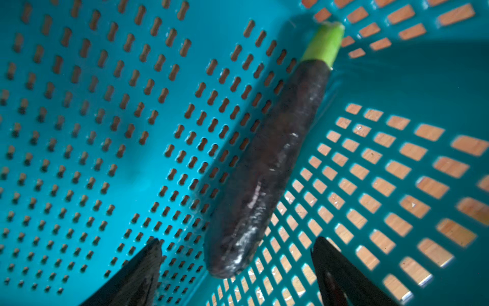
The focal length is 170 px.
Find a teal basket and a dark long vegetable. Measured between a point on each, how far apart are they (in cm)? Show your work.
Teal basket: at (140, 87), depth ~ 10.9 cm
Dark long vegetable: at (255, 188), depth ~ 11.0 cm
Gap in the image plane ~ 9.5 cm
Depth gap = 11.0 - 10.9 = 0.1 cm
Straight-line distance = sqrt(gap in the image plane**2 + depth gap**2) = sqrt(9.5**2 + 0.1**2) = 9.5 cm
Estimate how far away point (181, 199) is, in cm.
14.0
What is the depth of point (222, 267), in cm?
11.4
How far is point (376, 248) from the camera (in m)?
0.087
